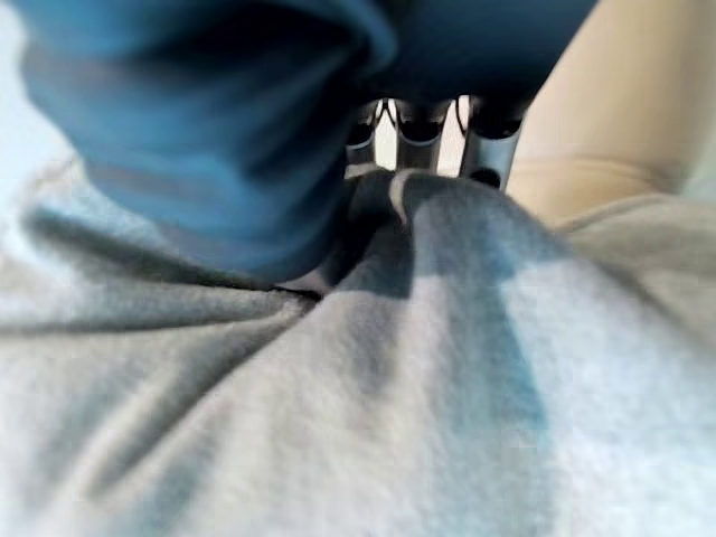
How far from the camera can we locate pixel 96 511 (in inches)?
2.67

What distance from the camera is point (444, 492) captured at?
2.70 inches

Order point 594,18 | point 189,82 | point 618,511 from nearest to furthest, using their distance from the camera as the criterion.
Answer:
point 189,82, point 618,511, point 594,18

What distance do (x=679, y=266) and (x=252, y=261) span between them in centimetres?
11.4

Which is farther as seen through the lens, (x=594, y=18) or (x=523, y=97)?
(x=594, y=18)

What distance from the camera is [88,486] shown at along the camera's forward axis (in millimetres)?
71

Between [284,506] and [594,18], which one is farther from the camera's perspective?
[594,18]

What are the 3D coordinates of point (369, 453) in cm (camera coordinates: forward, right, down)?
(7.3, 0.6, 3.5)

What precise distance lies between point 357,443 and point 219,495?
2.9 cm

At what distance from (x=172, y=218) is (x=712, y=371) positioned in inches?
4.36

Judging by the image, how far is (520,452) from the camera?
0.247ft

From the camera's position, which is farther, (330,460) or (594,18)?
(594,18)

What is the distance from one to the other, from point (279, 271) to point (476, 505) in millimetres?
62

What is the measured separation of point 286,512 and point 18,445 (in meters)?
0.059

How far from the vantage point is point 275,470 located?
0.238 feet

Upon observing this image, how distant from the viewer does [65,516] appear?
2.67 inches

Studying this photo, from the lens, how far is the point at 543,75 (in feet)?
0.252

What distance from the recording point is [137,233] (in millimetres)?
79

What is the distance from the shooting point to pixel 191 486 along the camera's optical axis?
0.072 m

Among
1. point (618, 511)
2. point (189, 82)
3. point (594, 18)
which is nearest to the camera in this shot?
point (189, 82)

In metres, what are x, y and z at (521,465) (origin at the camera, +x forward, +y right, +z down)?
(0.074, 0.038, 0.038)

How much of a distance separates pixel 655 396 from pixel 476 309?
0.038m

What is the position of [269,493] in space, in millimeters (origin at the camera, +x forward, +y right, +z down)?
(70, -15, 42)
